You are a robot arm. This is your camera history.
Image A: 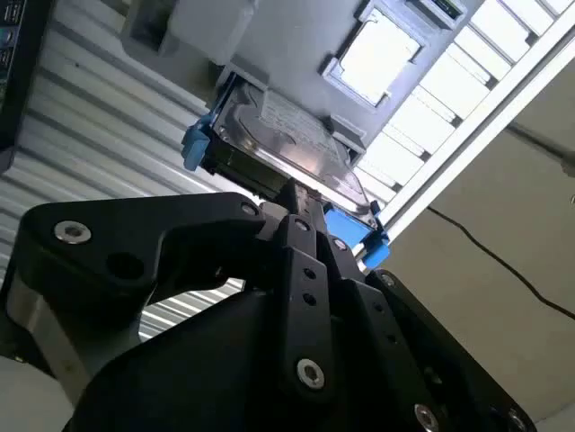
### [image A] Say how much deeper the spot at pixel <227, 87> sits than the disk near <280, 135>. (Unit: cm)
5.1 centimetres.

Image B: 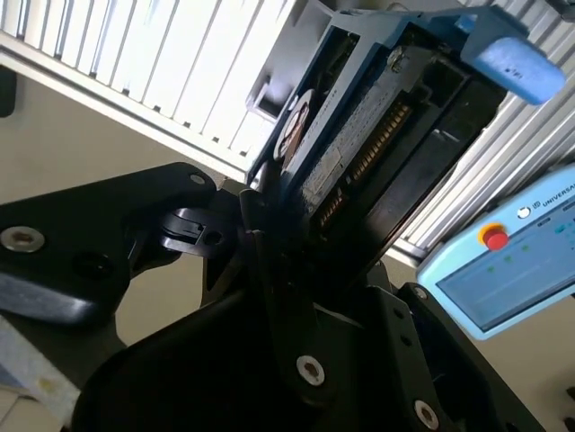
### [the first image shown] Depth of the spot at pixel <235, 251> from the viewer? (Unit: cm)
10.6 centimetres.

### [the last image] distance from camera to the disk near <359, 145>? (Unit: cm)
9.6 centimetres.

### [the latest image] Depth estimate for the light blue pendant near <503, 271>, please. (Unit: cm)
53.1 centimetres.

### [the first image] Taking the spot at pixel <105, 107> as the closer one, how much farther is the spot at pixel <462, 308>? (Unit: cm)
93.0 centimetres.

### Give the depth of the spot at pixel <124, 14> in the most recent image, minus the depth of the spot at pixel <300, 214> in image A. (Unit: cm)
25.7 centimetres.

